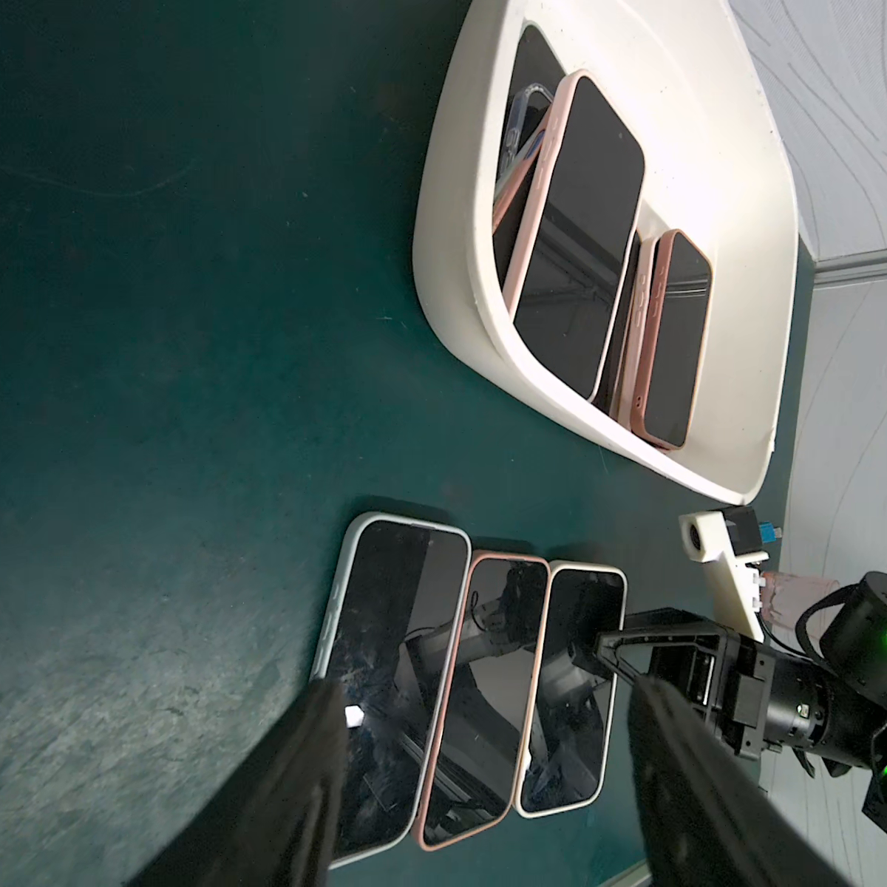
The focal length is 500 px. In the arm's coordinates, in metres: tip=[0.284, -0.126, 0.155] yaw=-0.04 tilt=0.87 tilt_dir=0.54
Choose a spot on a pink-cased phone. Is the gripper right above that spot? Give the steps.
Pink-cased phone: at (480, 556)
Going straight down, the gripper lands at: (238, 559)
Offset right in the picture ≈ 0.124 m
Offset up in the picture ≈ -0.022 m
Picture right, in the arm's axes = (cos(yaw), sin(yaw)) = (cos(-0.04), sin(-0.04)) = (0.999, -0.040)
Picture up, in the arm's axes = (-sin(yaw), cos(yaw)) = (0.040, 0.999)
Move = offset right * picture right + offset up * picture up = 0.124 * (0.999, -0.040) + (-0.022) * (0.040, 0.999) = (0.123, -0.027) m
Goal = tip + move = (0.284, -0.126) + (0.123, -0.027) = (0.407, -0.153) m
Distance to move = sqrt(0.123^2 + (-0.027)^2) = 0.126 m
Lined up (within 0.02 m)? 0.126 >= 0.02, so no
